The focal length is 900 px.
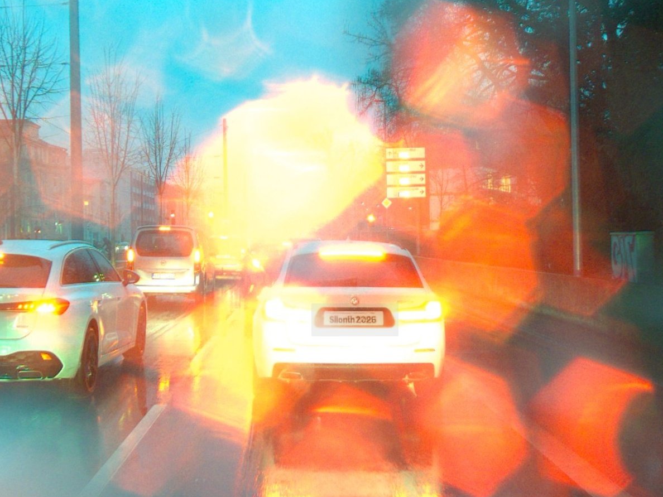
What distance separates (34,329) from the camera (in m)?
7.65

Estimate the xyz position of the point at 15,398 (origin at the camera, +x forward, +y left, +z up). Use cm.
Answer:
(757, 266, -120)

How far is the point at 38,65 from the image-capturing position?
63.5 ft

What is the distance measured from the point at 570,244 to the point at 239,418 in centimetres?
1451

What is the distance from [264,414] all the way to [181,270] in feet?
42.6

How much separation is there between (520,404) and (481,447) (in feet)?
1.92

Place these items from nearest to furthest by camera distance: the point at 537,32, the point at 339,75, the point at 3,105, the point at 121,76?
the point at 3,105, the point at 537,32, the point at 121,76, the point at 339,75

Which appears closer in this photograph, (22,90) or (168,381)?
(22,90)

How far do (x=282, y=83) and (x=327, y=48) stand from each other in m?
2.54

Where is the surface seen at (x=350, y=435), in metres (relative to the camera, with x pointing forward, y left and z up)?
(7.73, -0.16, -1.53)

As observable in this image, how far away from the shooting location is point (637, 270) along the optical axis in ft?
50.9

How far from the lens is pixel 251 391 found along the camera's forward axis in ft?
25.5

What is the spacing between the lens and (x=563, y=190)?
65.7 ft

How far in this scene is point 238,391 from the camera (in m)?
7.76

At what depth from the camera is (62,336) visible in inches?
308

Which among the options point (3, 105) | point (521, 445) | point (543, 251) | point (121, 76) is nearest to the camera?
point (521, 445)

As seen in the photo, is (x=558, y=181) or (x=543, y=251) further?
(x=543, y=251)

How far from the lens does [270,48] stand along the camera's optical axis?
40.1 meters

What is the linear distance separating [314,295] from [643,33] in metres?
8.04

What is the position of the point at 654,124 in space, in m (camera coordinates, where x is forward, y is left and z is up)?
(12.99, -4.65, 1.70)

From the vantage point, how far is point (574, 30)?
17350mm

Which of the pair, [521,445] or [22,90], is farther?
[22,90]

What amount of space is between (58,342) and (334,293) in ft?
7.92
